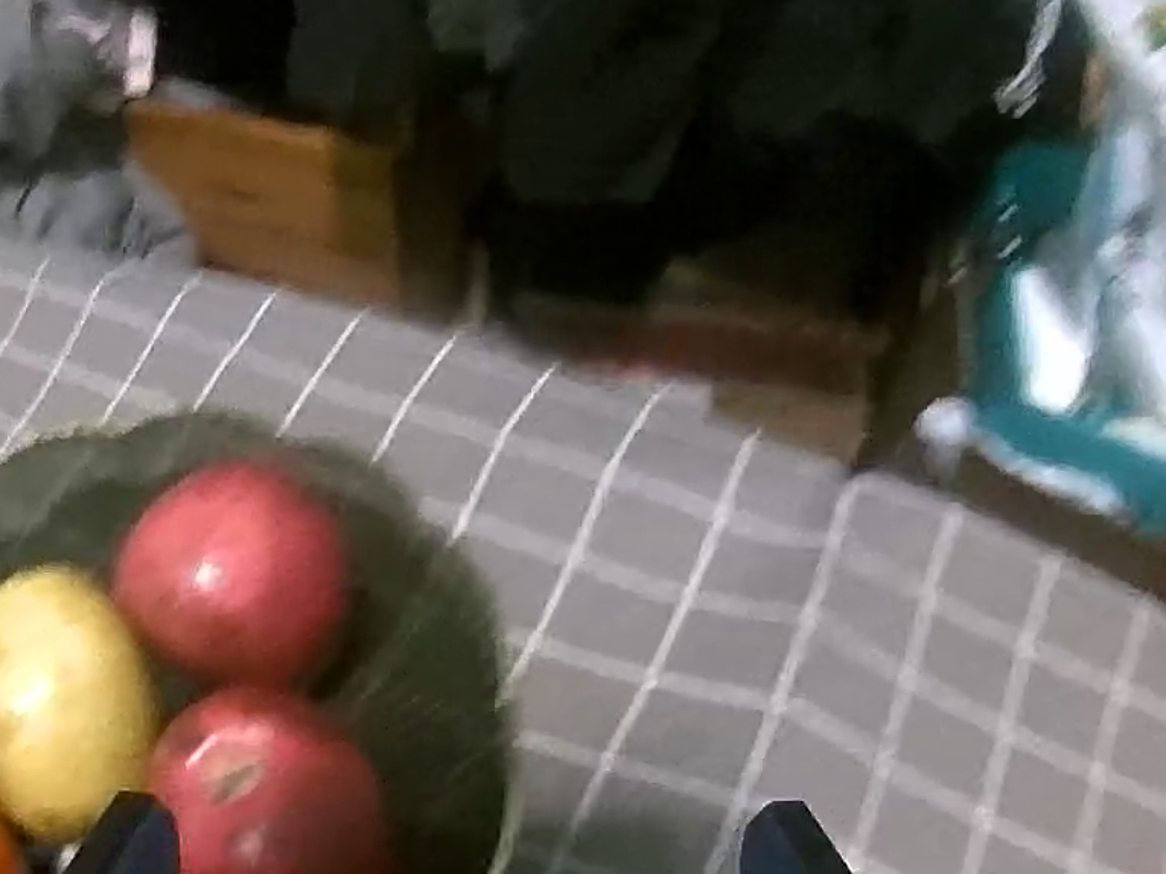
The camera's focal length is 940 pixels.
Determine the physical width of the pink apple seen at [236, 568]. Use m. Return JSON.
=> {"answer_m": 0.065}
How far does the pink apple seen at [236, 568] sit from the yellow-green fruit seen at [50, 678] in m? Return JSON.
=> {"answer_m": 0.058}
